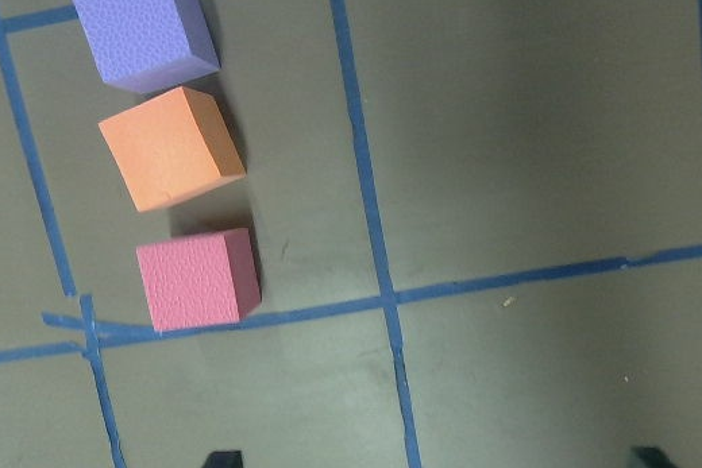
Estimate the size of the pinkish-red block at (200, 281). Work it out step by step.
Actual size ~ 7.6 cm
Edge pixels: (146, 291), (255, 271)
Size in the image = sqrt((255 - 146)**2 + (291 - 271)**2) = 111 px
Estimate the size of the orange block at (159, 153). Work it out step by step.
Actual size ~ 7.6 cm
Edge pixels: (121, 170), (225, 126)
Size in the image = sqrt((225 - 121)**2 + (170 - 126)**2) = 113 px
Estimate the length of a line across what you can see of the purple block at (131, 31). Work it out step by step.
Actual size ~ 7.3 cm
Edge pixels: (91, 45), (199, 9)
Size in the image = sqrt((199 - 91)**2 + (45 - 9)**2) = 114 px
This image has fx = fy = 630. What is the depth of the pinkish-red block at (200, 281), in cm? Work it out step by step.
Depth = focal length * actual size / size in the image = 630 * 7.6 / 111 = 43.1 cm
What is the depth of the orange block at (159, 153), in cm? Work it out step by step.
Depth = focal length * actual size / size in the image = 630 * 7.6 / 113 = 42.4 cm
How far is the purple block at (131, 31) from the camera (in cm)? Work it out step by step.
Depth = focal length * actual size / size in the image = 630 * 7.3 / 114 = 40.3 cm
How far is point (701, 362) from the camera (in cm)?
47.4
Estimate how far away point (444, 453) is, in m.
0.50
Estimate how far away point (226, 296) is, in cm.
41.6
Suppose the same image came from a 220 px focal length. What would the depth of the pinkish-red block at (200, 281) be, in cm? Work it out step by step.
Depth = focal length * actual size / size in the image = 220 * 7.6 / 111 = 15.1 cm
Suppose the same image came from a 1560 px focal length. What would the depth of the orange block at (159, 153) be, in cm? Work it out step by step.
Depth = focal length * actual size / size in the image = 1560 * 7.6 / 113 = 104.9 cm
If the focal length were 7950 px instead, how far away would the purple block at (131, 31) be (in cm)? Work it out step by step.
Depth = focal length * actual size / size in the image = 7950 * 7.3 / 114 = 509.1 cm
